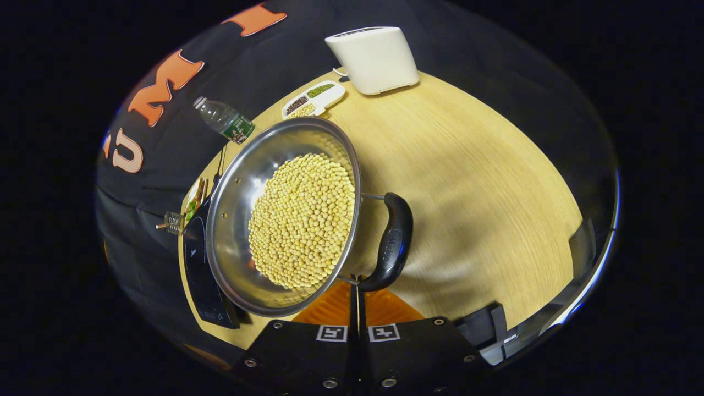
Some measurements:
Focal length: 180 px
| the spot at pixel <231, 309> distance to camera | 192 mm |
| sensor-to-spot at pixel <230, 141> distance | 552 mm |
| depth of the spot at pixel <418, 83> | 241 mm |
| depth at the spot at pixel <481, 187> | 146 mm |
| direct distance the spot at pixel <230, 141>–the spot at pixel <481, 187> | 801 mm |
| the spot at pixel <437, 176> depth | 171 mm |
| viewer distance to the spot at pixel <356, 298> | 99 mm |
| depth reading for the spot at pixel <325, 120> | 171 mm |
